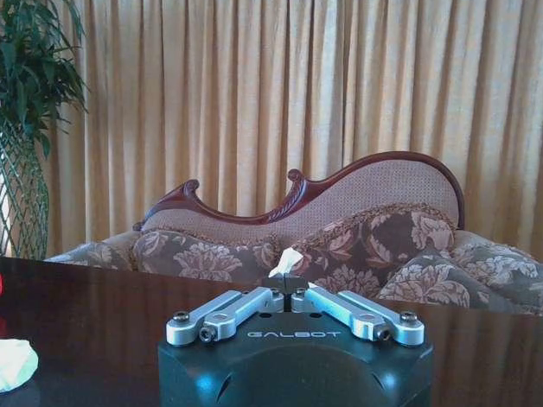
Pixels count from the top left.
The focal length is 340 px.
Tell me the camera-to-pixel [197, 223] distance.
1.77 m

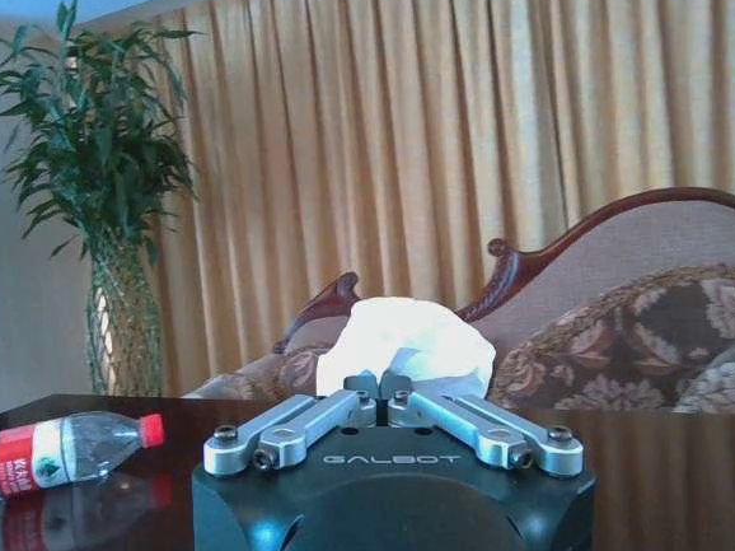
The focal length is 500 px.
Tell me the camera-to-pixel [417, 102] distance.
2.24 m

